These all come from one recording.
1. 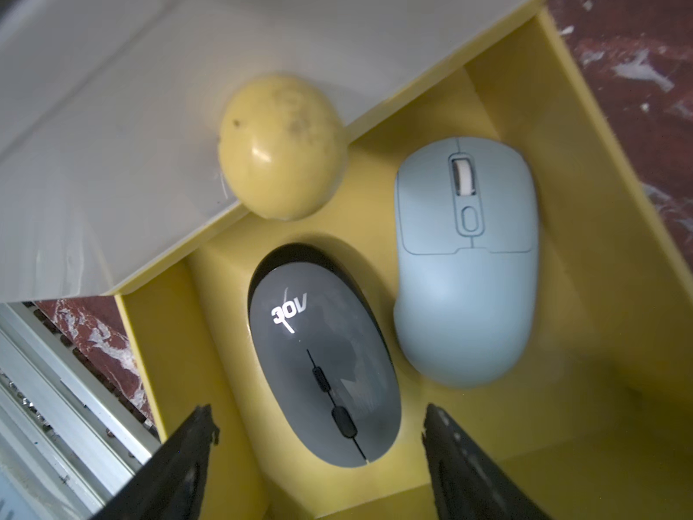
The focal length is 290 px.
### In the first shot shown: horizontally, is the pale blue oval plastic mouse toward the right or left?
right

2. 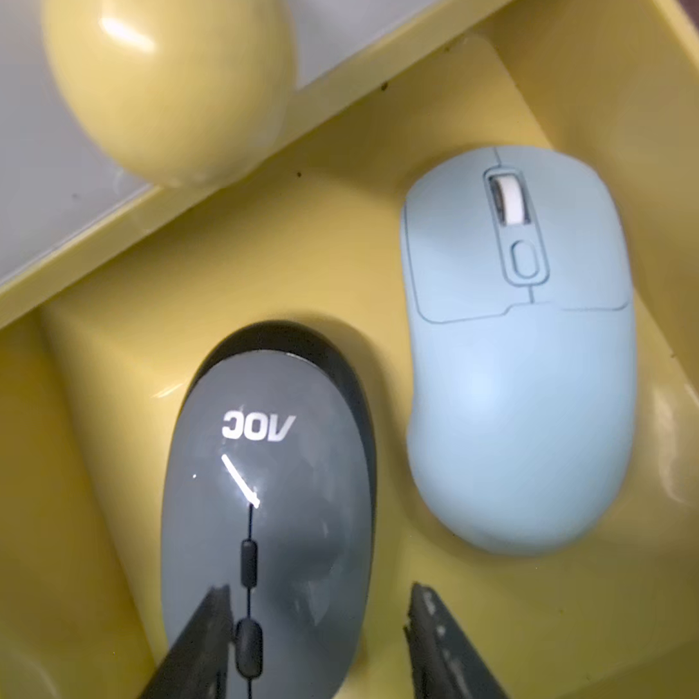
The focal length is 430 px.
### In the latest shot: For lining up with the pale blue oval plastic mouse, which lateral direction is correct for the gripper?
right

